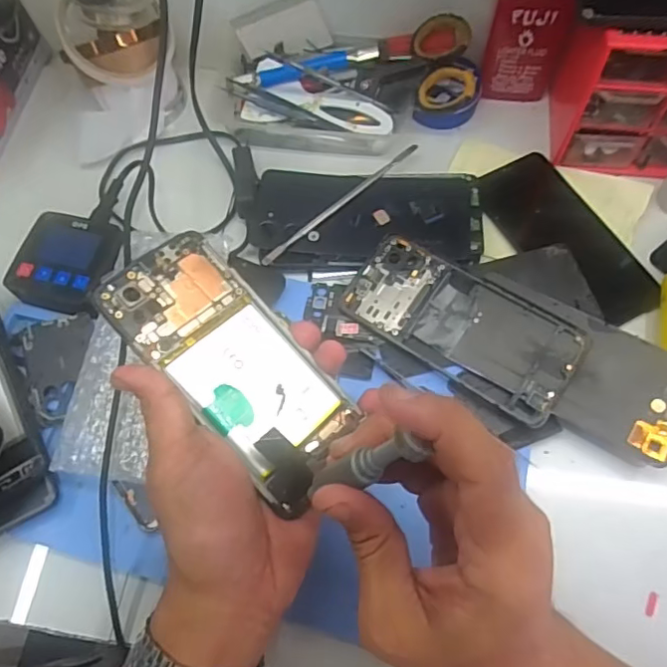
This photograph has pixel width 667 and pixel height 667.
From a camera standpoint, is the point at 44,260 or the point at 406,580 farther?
the point at 44,260

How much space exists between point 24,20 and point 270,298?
0.361m

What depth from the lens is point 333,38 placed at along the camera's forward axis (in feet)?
1.604

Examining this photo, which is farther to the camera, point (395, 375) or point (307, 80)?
point (307, 80)

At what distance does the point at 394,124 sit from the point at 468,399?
24.5cm

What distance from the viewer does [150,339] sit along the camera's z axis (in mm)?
289

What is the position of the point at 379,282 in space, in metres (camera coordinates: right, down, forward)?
(0.034, -0.037, 0.406)

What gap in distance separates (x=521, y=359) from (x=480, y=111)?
9.86 inches

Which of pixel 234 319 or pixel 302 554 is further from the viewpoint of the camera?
pixel 234 319

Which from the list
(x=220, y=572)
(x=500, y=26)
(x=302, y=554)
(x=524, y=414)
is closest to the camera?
(x=220, y=572)

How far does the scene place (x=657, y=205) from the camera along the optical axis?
1.452 ft

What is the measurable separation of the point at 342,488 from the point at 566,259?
0.275 metres

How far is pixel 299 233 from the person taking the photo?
420 mm

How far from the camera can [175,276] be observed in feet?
1.000

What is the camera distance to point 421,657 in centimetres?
21.4

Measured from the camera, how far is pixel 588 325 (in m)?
0.370

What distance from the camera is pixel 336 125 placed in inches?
18.42

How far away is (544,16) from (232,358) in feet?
1.173

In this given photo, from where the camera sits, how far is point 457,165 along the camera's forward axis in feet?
1.540

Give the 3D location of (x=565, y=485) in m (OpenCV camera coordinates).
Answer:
(0.150, 0.098, 0.358)

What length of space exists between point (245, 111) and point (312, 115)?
0.196ft

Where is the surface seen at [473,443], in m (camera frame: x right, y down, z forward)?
(0.048, 0.037, 0.189)

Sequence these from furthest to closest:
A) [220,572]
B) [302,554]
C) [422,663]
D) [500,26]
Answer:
[500,26]
[302,554]
[220,572]
[422,663]
